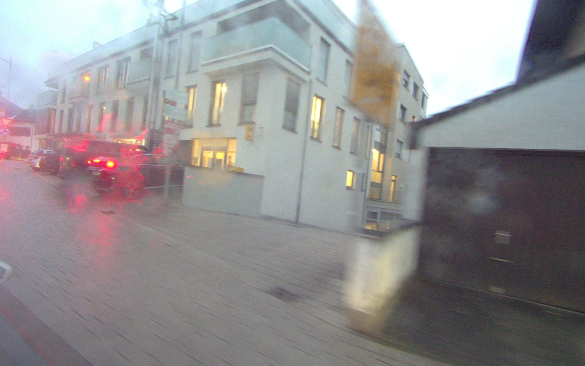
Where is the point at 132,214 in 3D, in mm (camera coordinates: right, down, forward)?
(-4543, 640, 8440)

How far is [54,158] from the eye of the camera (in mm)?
17460

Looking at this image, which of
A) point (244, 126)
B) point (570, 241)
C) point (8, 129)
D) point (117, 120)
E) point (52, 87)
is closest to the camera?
point (570, 241)

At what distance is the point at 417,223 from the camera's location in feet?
17.7

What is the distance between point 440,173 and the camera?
213 inches

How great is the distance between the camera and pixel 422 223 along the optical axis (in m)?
5.48

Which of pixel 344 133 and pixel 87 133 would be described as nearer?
pixel 344 133

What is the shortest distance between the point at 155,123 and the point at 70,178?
826cm

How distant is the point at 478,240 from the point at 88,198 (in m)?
11.7

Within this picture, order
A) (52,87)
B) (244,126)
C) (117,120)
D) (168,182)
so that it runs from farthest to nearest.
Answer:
1. (52,87)
2. (117,120)
3. (244,126)
4. (168,182)

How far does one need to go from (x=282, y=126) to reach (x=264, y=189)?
10.4 ft

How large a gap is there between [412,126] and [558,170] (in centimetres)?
224

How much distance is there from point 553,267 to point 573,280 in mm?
269

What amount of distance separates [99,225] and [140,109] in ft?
55.6

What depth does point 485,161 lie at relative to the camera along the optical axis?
506 centimetres

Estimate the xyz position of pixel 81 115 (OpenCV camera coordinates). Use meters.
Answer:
(-19.58, -6.71, 27.74)

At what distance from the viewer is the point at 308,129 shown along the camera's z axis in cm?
1646

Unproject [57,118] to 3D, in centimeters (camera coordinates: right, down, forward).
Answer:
(-2503, -741, 3189)

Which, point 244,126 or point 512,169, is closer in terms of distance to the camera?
point 512,169

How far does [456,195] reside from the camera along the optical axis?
5288mm

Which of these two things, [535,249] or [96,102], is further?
[96,102]

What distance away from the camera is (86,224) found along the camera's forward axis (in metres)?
6.76

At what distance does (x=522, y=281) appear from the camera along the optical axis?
4.74 meters
